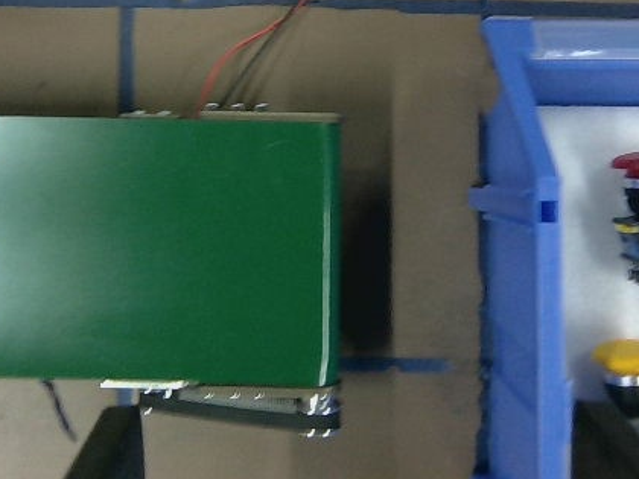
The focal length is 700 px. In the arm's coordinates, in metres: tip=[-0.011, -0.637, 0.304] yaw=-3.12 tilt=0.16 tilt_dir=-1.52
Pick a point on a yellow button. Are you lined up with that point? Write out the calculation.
Yellow button: pixel (624, 358)
Going straight down, the gripper lands at: (327, 295)
Gap right in the image ≈ 0.178 m
Gap up in the image ≈ -0.042 m
Image right, in the arm's axes = (cos(yaw), sin(yaw)) = (cos(-3.12), sin(-3.12)) = (-1.000, -0.022)
Image up, in the arm's axes = (-sin(yaw), cos(yaw)) = (0.022, -1.000)
Move = gap right × image right + gap up × image up = 0.178 × (-1.000, -0.022) + (-0.042) × (0.022, -1.000) = (-0.179, 0.038) m
Target = tip + move = (-0.011, -0.637) + (-0.179, 0.038) = (-0.190, -0.599) m
Length of the move = √((-0.179)² + 0.038²) = 0.183 m
Lined up (within 0.02 m)? 0.183 ≥ 0.02, so no
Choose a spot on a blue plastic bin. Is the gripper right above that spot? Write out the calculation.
Blue plastic bin: pixel (549, 61)
Going straight down, the gripper lands at: (327, 295)
Gap right in the image ≈ 0.127 m
Gap up in the image ≈ 0.131 m
Image right, in the arm's axes = (cos(yaw), sin(yaw)) = (cos(-3.12), sin(-3.12)) = (-1.000, -0.022)
Image up, in the arm's axes = (-sin(yaw), cos(yaw)) = (0.022, -1.000)
Move = gap right × image right + gap up × image up = 0.127 × (-1.000, -0.022) + 0.131 × (0.022, -1.000) = (-0.124, -0.134) m
Target = tip + move = (-0.011, -0.637) + (-0.124, -0.134) = (-0.135, -0.771) m
Length of the move = √((-0.124)² + (-0.134)²) = 0.183 m
Lined up (within 0.02 m)? 0.183 ≥ 0.02, so no
